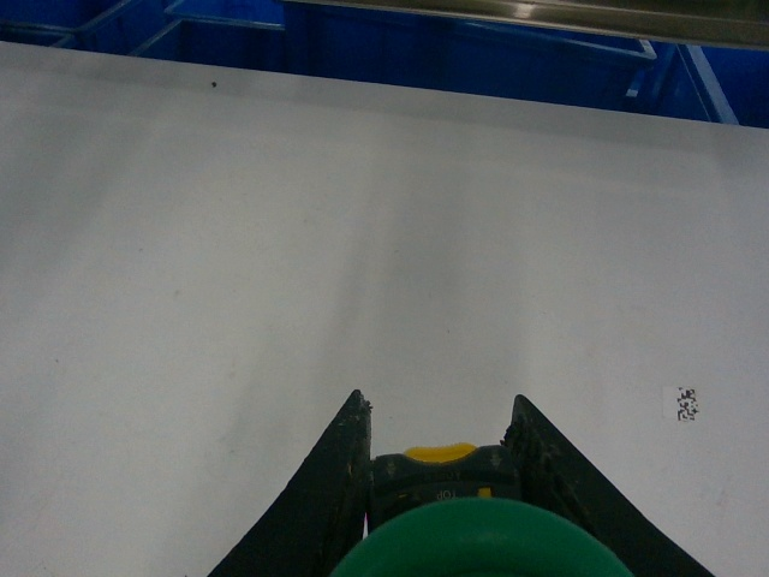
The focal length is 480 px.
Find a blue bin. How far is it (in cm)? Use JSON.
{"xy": [508, 60], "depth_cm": 61.1}
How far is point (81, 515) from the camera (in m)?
0.212
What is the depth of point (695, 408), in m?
0.245
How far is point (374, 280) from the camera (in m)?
0.283
